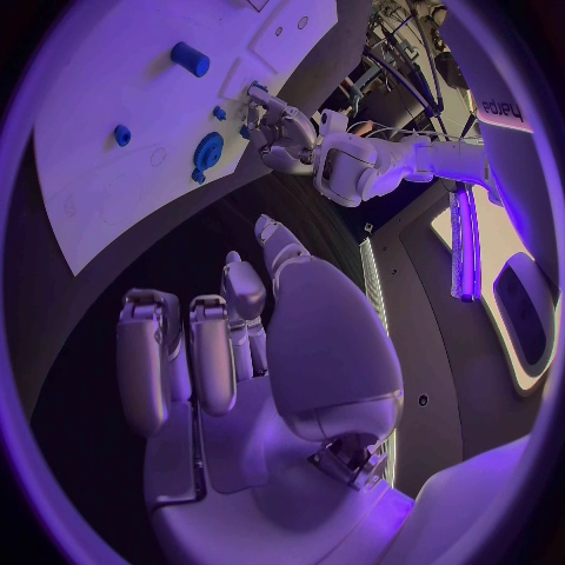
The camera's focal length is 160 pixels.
Input: What's the extra depth of the spot at pixel (405,251) beyond the spot at pixel (246,119)?
Output: Around 152.8 cm
Input: between the spot at pixel (198,174) and the spot at pixel (370,227) which is further from camera
Output: The spot at pixel (370,227)
Input: At what distance from the camera does the spot at pixel (200,174) appear?
Output: Around 23.9 cm
Input: If I'm looking through this camera, how far away is the spot at pixel (179,187)?
Output: Around 23.1 cm
Input: I'm checking: the spot at pixel (153,185) further than 36 cm from the camera?
Output: No
Input: What is the true 3D distance from the spot at pixel (405,251) to the spot at pixel (153,185)?
Output: Around 253.3 cm
